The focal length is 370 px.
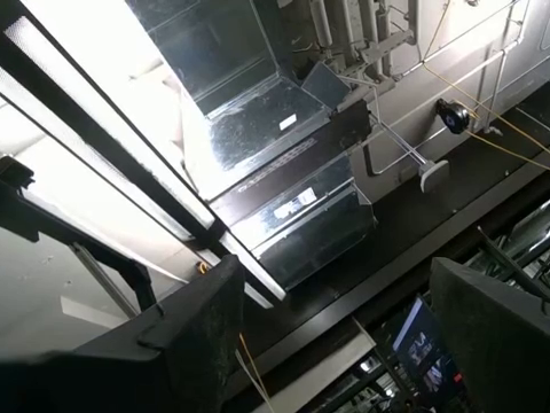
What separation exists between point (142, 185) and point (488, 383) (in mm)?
1522

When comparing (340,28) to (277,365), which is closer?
(340,28)

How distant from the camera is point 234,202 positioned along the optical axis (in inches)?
91.53

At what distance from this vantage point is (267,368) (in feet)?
11.163

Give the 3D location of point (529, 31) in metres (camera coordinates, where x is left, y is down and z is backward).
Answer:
(-2.162, -1.487, -2.946)

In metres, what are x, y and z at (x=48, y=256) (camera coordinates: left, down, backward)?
(1.345, 0.298, -2.332)

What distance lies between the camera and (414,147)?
11.139 feet

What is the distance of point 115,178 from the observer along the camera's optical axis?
55.95 inches

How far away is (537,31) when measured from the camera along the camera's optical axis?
2991 millimetres

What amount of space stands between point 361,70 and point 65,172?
5.903ft

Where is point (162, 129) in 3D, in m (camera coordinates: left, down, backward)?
(0.609, -0.421, -2.082)

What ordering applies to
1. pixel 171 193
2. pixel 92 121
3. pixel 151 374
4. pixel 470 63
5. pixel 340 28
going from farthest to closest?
pixel 470 63 → pixel 340 28 → pixel 171 193 → pixel 92 121 → pixel 151 374

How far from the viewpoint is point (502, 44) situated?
9.564 ft

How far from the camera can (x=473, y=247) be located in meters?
3.276

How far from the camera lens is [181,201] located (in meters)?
1.666

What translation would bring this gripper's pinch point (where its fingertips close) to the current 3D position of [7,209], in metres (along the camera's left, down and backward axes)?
(0.486, -0.014, -0.581)

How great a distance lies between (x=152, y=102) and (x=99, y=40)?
38.8 cm

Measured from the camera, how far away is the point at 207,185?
2139 millimetres

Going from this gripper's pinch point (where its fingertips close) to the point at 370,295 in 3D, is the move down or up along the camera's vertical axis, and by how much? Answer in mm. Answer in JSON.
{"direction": "down", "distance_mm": 791}

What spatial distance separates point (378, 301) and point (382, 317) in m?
0.156

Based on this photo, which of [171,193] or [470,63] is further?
[470,63]

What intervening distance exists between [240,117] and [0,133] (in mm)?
1112

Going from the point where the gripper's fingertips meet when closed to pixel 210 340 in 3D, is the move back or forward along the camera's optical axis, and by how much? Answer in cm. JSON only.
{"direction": "back", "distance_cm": 2.9}

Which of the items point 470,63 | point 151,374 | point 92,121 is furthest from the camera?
point 470,63

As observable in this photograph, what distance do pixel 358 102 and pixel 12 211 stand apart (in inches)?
78.61

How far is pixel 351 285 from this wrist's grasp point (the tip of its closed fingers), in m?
3.430

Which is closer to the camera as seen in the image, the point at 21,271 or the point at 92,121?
the point at 92,121
